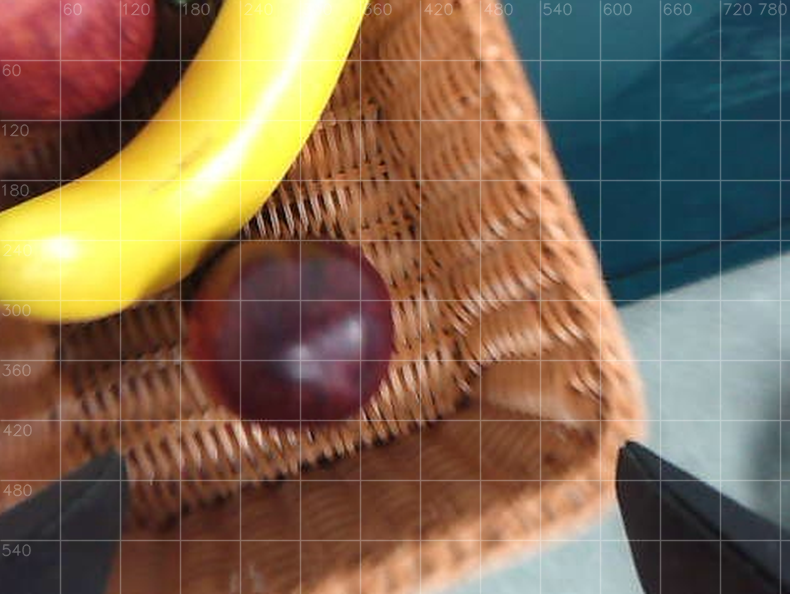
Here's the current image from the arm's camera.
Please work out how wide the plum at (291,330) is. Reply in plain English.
It's about 5.9 cm across.
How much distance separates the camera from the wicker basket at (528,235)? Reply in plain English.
Around 23.6 cm.
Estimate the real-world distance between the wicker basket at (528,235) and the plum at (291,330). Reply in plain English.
Approximately 8.2 cm.
